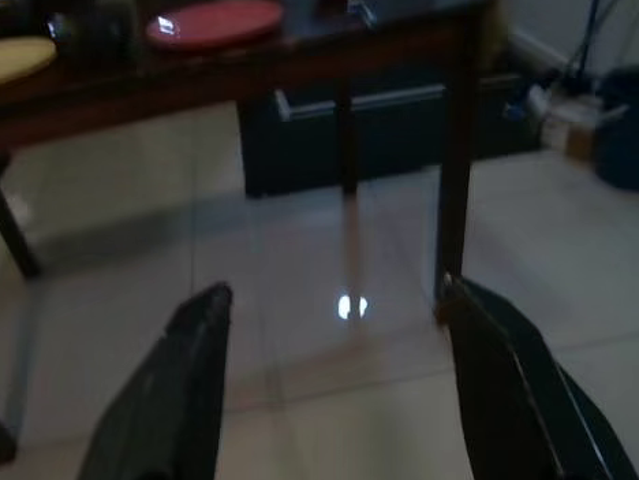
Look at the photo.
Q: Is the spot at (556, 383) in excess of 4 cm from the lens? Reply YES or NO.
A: YES
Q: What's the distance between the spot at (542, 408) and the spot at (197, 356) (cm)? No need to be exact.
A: 5 cm
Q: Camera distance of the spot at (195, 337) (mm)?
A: 82 mm
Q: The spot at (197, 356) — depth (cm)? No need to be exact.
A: 8 cm
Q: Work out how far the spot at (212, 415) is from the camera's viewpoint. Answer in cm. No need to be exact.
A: 9 cm
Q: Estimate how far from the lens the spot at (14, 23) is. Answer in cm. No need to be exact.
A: 90 cm
